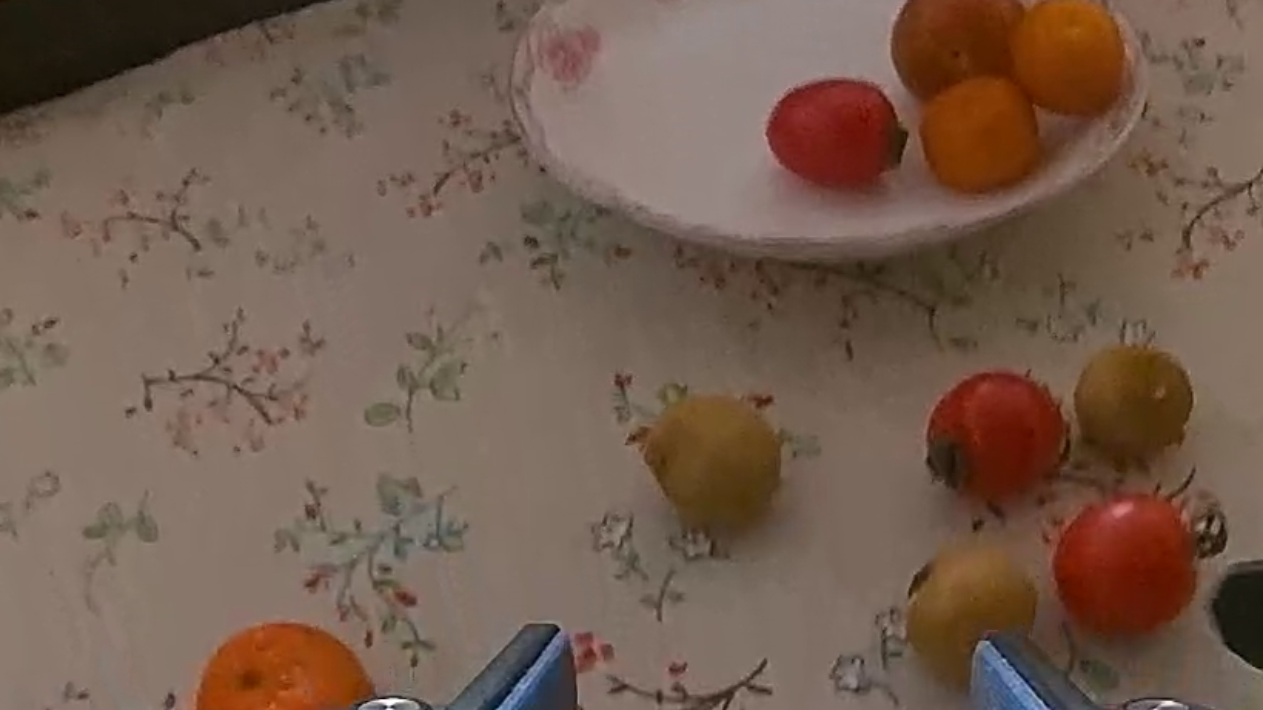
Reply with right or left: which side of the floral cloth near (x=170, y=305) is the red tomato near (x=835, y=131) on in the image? right
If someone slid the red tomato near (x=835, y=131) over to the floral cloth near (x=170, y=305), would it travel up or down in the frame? down
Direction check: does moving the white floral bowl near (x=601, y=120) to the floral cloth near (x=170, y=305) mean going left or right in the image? left
